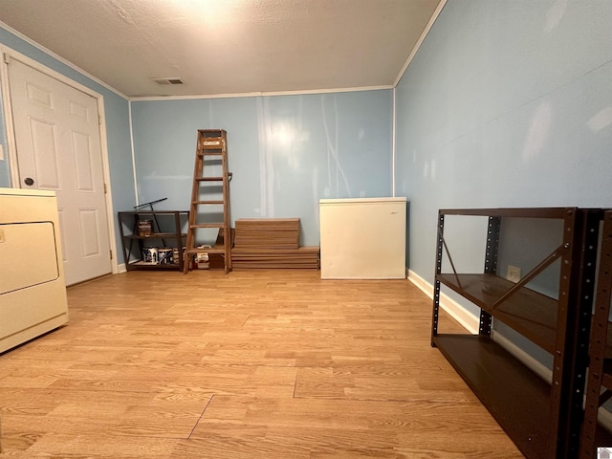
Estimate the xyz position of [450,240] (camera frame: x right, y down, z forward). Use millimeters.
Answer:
(993, 75, 1644)

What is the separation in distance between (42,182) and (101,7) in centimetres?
157

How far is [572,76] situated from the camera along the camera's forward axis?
32.6 inches

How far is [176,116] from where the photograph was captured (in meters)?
3.13

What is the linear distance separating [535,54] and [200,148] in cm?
310

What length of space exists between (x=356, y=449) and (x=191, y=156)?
338 cm

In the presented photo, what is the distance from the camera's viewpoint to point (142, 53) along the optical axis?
87.5 inches

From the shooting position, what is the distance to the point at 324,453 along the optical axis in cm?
73

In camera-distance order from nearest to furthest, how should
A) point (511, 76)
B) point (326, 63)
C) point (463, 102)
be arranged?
point (511, 76) → point (463, 102) → point (326, 63)

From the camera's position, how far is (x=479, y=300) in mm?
925

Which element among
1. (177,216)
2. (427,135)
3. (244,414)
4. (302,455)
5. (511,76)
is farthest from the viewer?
(177,216)

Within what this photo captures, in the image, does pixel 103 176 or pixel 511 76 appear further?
pixel 103 176

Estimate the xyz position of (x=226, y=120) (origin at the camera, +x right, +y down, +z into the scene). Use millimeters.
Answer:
(-1037, -1410, 3113)

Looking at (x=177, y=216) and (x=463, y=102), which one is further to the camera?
(x=177, y=216)

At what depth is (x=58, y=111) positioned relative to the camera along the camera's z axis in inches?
91.7

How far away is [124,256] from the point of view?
304 centimetres

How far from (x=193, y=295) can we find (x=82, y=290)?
1.19 metres

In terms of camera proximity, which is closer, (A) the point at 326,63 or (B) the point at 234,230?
(A) the point at 326,63

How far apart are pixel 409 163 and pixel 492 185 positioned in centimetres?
129

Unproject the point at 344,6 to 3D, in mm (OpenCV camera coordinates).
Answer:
(276, -1590, 1707)

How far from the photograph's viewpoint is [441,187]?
1794mm

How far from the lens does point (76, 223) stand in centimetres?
252

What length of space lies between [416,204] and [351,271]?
0.92m
